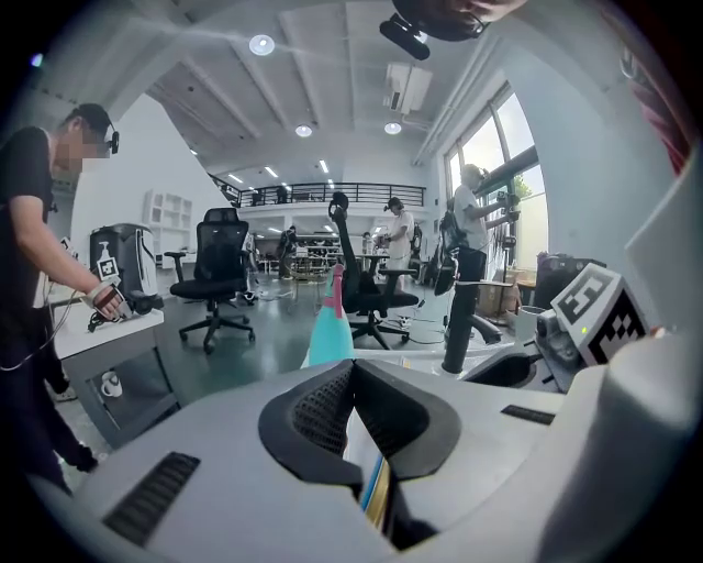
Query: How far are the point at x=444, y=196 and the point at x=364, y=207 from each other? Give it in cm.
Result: 280.3 cm
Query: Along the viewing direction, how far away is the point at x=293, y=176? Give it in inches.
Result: 232.5 in
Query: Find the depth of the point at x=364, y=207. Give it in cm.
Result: 578.7 cm
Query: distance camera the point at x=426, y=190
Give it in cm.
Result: 569.0 cm
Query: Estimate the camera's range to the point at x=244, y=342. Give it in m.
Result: 1.236 m
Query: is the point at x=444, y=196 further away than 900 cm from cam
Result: Nope
